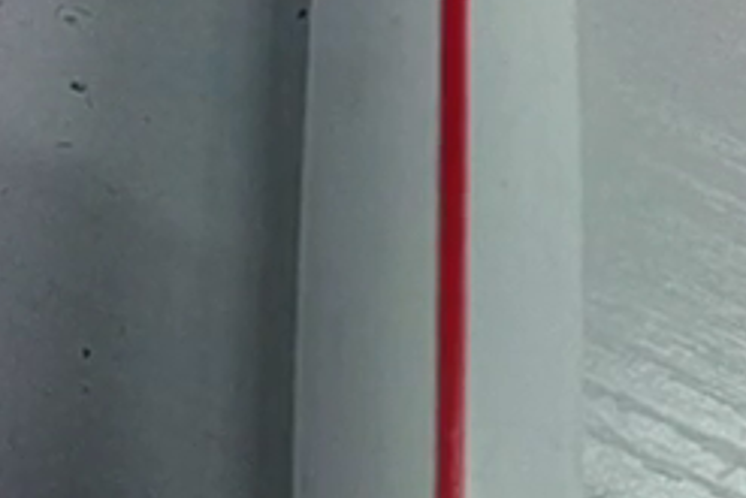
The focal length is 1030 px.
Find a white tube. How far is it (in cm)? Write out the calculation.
Location: (366, 318)
Opposite edges: (300, 289), (578, 289)
Size in pixels = 578 - 300 = 278 px
Actual size ≈ 2.3 cm
Distance = focal length × actual size / size in pixels = 1030 × 2.3 / 278 = 8.5 cm
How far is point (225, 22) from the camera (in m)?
0.107
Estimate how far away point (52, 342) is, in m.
0.101
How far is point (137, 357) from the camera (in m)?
0.102
